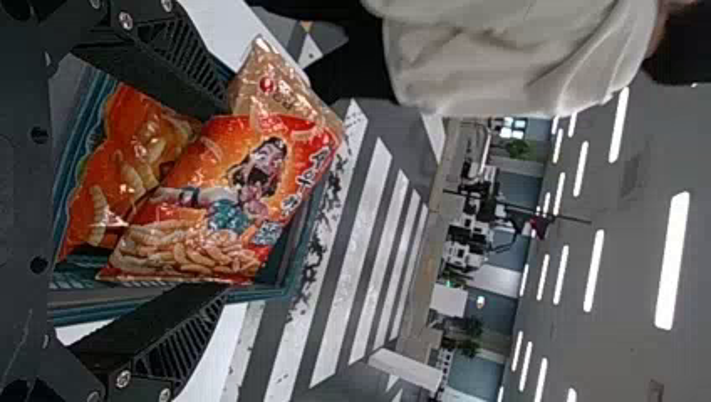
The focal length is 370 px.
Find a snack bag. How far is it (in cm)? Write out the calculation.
Position in the image: (205, 228)
Opposite edges: (173, 278), (305, 84)
Size in pixels = √((305 − 173)² + (278 − 84)²) = 235 px
True size ≈ 21.5 cm
Distance from the camera = focal length × true size / size in pixels = 370 × 21.5 / 235 = 33.9 cm
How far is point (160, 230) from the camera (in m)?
0.296
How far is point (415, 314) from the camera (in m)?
6.864
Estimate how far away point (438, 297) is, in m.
8.250
